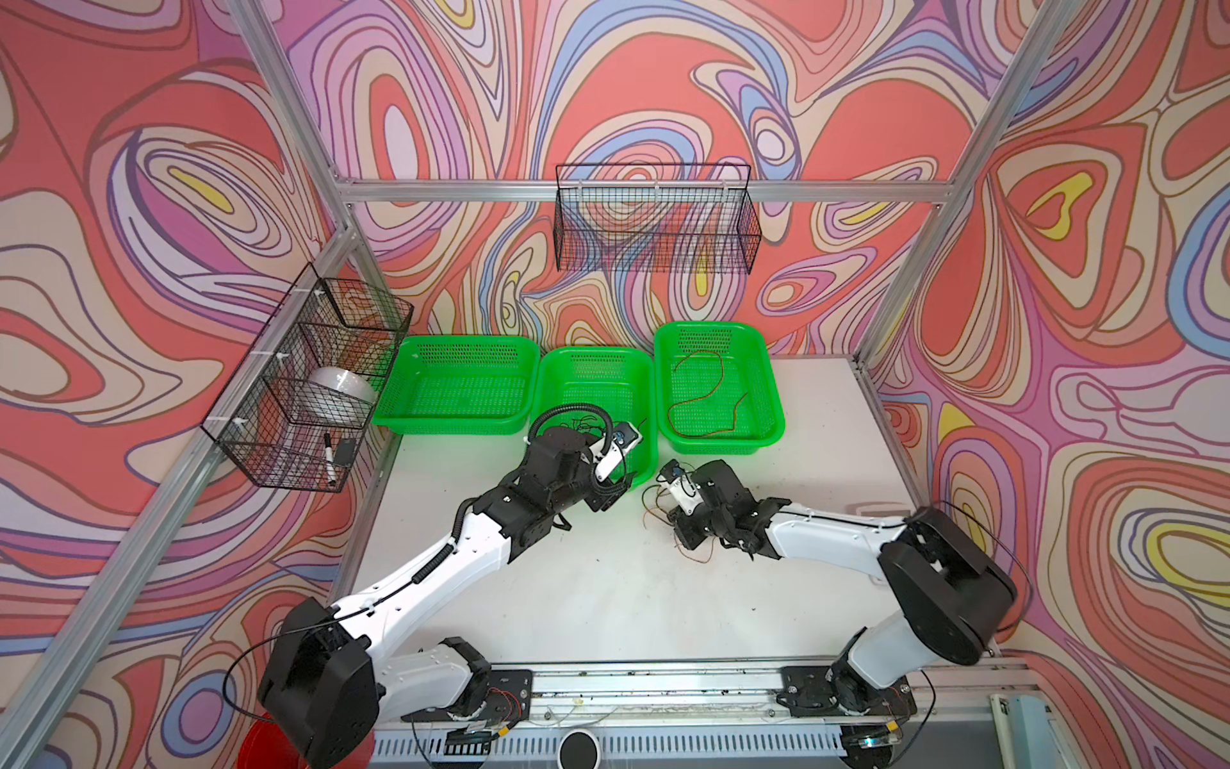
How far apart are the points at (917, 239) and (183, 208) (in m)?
1.29
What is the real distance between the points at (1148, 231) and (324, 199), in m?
1.28
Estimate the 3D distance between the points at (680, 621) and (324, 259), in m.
0.93
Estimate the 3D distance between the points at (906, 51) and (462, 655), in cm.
116.8
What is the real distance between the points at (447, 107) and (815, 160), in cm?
69.3
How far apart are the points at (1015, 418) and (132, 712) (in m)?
1.29
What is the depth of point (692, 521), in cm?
80.6
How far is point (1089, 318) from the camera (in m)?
0.67
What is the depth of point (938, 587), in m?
0.46
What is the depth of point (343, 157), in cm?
87.6
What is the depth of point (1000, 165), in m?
0.84
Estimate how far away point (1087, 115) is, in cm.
68.5
